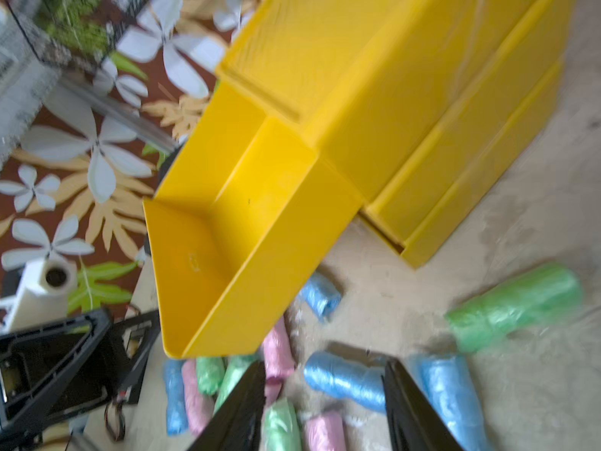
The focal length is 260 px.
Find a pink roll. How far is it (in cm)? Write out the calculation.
Pixel: (322, 427)
Opposite edges: (306, 438), (343, 433)
Size in the image = √((343 − 306)² + (438 − 433)²) = 37 px
True size ≈ 3.9 cm
Depth = focal length × true size / size in the image = 260 × 3.9 / 37 = 27.4 cm
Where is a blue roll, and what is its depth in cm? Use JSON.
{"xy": [338, 376], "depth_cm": 26.9}
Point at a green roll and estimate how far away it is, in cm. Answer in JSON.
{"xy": [538, 296], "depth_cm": 20.4}
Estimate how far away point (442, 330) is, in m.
0.263
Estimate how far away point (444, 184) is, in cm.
21.4
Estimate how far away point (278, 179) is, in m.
0.245
